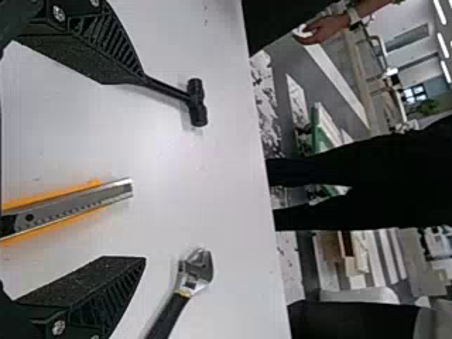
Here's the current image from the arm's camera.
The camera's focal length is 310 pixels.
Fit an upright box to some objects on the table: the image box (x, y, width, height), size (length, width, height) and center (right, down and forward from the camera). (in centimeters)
orange utility knife: [0, 178, 133, 66]; [11.4, 2.4, 1.9]; [-13.0, 2.9, 27.7] cm

